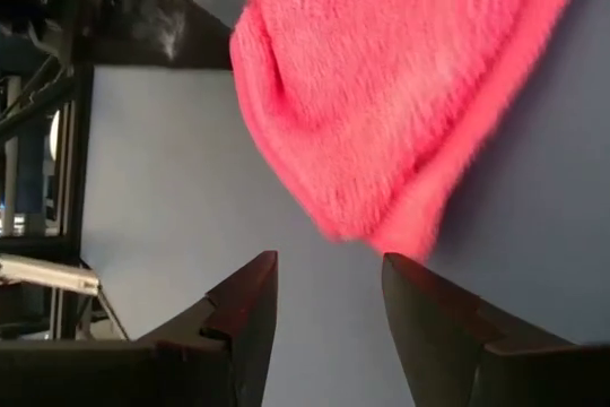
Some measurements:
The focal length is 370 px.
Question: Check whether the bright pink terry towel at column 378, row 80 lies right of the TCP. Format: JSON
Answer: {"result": true}

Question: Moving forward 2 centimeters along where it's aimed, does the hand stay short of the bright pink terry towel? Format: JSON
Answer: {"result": true}

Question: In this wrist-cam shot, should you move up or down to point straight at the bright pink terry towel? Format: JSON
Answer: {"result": "up"}

